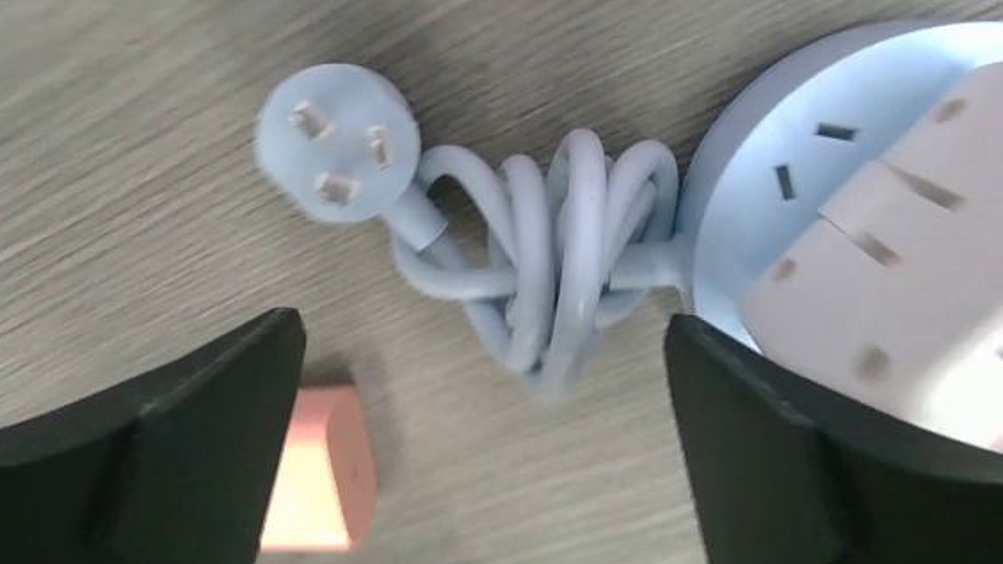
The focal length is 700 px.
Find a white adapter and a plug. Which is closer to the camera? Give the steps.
White adapter: pixel (914, 298), depth ~ 10.0 cm
Plug: pixel (338, 132), depth ~ 15.6 cm
Depths: 10.0 < 15.6
Answer: white adapter
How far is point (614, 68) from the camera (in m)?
0.168
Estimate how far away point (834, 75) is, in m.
0.133
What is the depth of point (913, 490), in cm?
6.2
